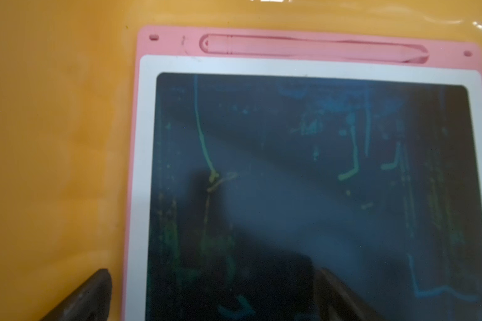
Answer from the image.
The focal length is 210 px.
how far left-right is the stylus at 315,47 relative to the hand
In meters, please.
Should be 0.05 meters right.
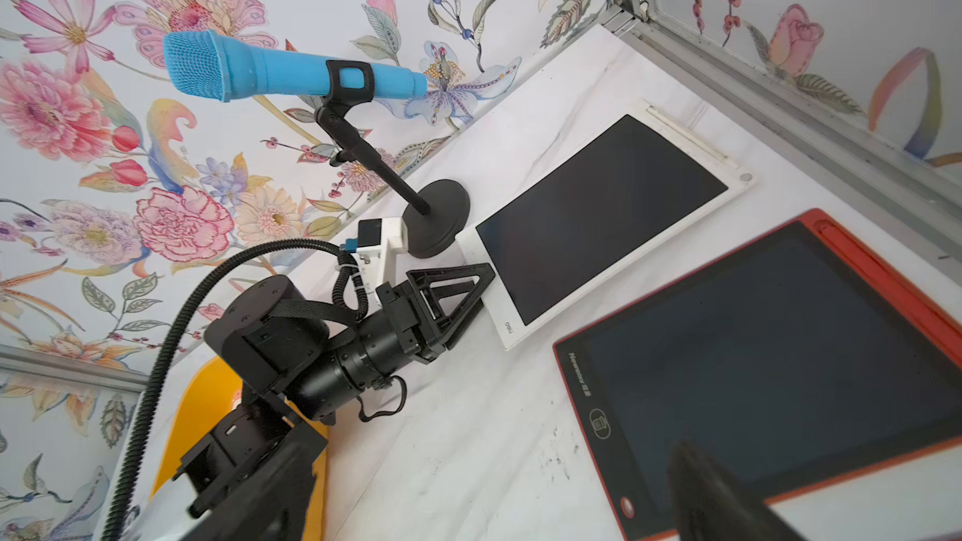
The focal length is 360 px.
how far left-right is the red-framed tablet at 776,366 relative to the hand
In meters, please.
Should be 0.19 meters right.
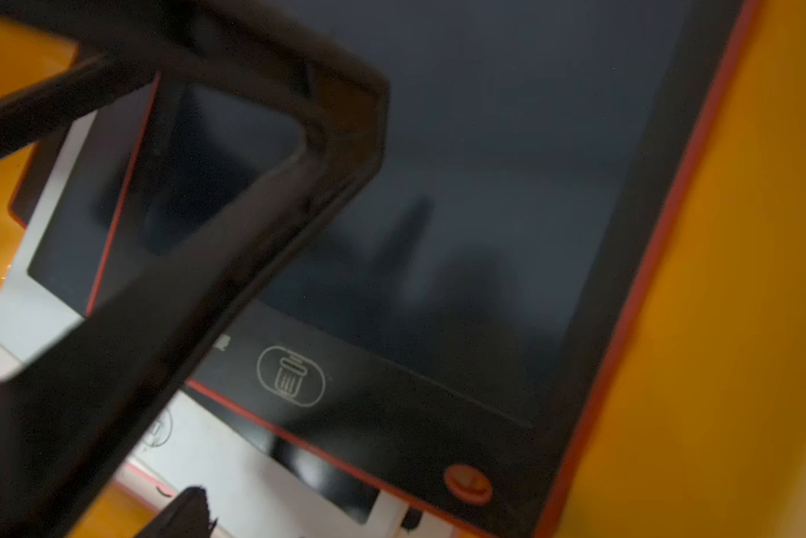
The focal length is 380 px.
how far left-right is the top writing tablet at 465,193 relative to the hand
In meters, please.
Should be 0.02 meters right.
